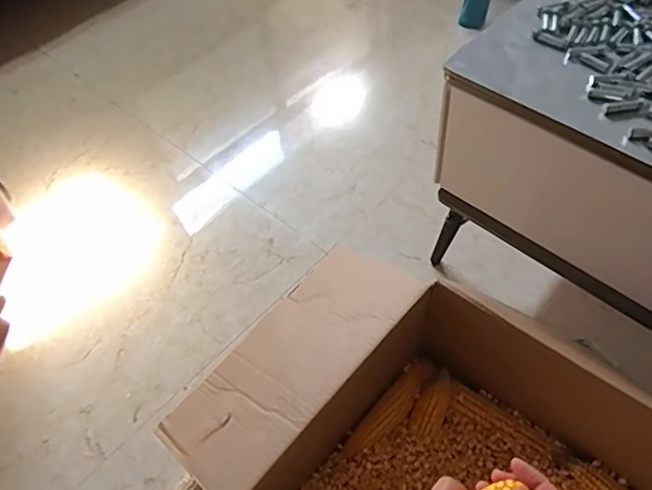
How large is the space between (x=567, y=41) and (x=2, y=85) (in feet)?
5.027

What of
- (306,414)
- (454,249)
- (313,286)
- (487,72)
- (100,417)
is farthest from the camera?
(454,249)

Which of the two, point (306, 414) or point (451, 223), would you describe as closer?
point (306, 414)

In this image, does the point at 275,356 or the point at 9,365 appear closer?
the point at 275,356

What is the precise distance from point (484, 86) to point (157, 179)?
2.975 ft

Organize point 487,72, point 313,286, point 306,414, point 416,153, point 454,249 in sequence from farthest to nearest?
point 416,153, point 454,249, point 313,286, point 487,72, point 306,414

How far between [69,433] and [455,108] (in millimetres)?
865

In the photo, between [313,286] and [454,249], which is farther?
[454,249]

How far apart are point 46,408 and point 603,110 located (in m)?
1.041

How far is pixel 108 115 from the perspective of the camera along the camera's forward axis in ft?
4.908

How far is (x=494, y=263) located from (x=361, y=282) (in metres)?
0.394

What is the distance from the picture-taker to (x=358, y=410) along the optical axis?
2.689 ft

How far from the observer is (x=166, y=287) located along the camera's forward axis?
3.745ft

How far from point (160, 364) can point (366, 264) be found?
0.476m

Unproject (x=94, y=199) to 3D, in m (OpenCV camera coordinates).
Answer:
(-0.567, -0.112, 1.359)

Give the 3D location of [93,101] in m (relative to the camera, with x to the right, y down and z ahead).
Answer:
(-0.641, -0.396, 1.534)

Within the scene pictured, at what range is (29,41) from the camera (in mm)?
1927

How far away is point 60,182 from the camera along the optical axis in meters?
1.379

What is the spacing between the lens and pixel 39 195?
136.0cm

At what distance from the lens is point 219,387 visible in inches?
29.60

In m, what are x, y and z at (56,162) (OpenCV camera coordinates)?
(-0.675, -0.207, 1.395)

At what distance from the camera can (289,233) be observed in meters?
1.195

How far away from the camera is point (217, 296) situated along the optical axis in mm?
1127
